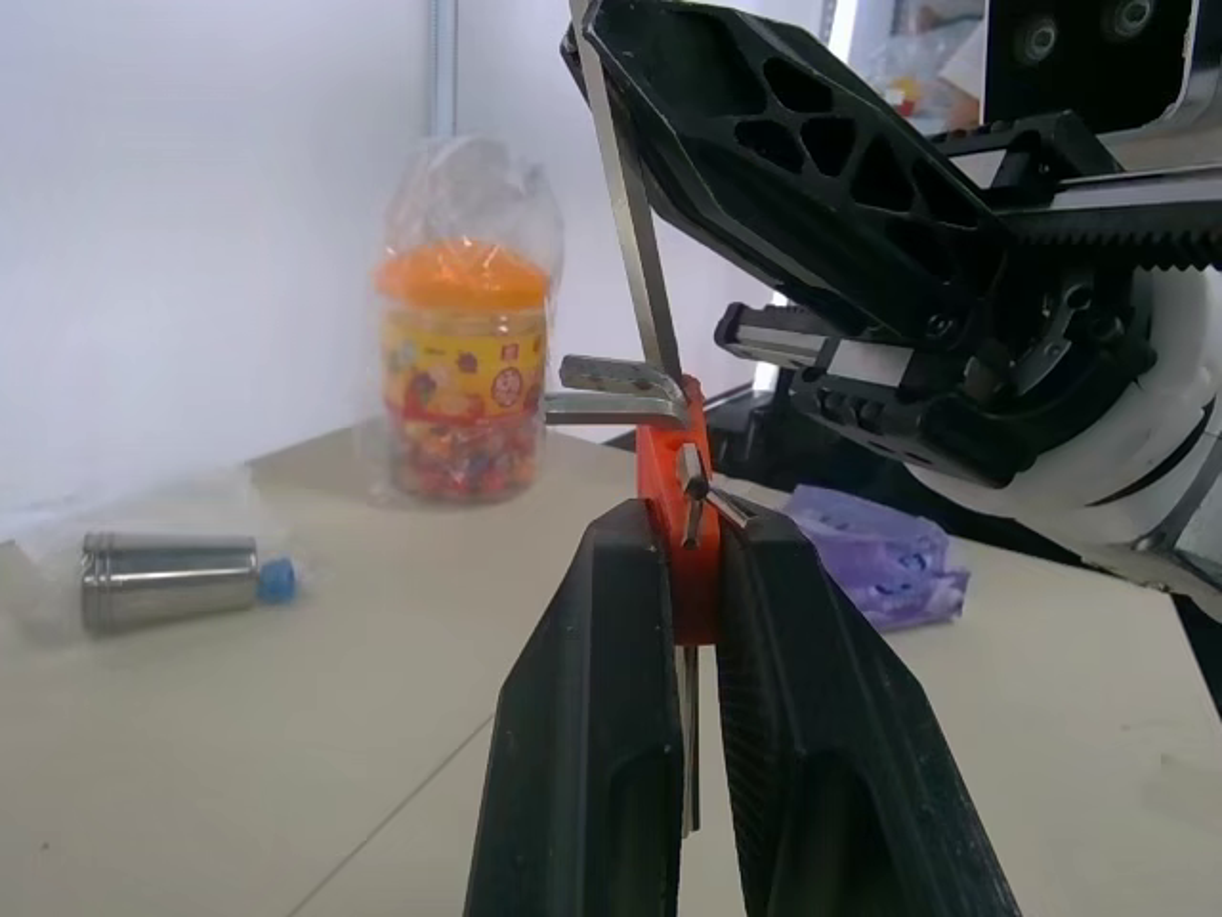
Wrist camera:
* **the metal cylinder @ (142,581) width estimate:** 5.0 cm
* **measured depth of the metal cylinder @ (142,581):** 42.8 cm
